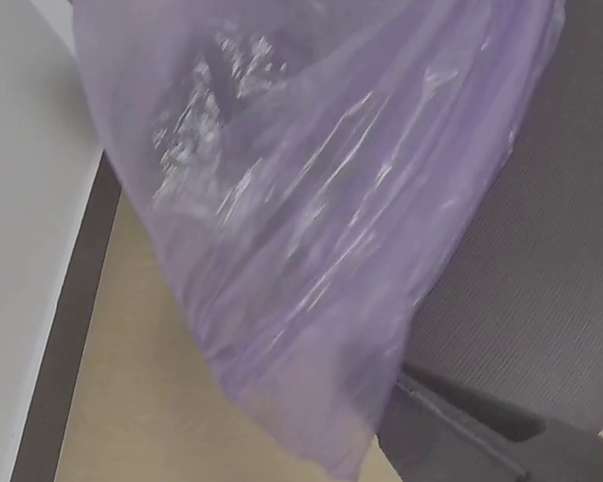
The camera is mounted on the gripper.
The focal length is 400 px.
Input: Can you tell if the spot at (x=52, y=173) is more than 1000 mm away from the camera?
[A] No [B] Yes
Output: [A]
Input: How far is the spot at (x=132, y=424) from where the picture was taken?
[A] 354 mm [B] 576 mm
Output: [B]
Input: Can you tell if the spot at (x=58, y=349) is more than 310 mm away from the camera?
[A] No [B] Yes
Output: [B]
